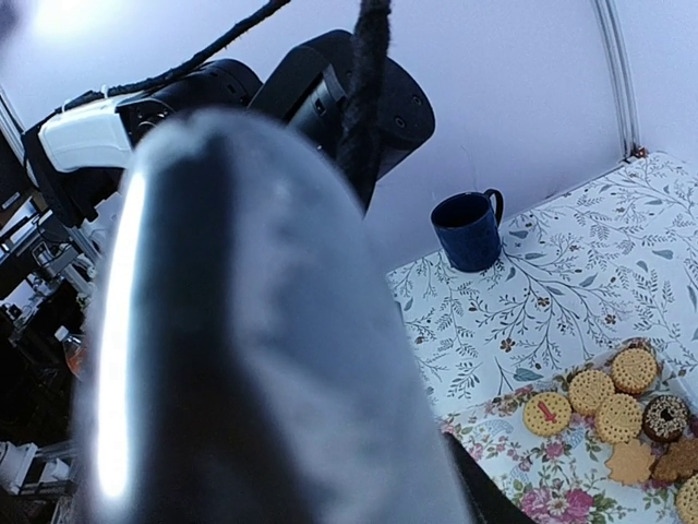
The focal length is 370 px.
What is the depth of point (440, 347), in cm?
44.2
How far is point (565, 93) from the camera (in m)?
0.529
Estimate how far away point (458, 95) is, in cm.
52.6
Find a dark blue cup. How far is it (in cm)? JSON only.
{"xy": [476, 223], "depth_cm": 46.3}
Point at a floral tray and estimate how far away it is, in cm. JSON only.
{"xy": [553, 477], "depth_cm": 25.1}
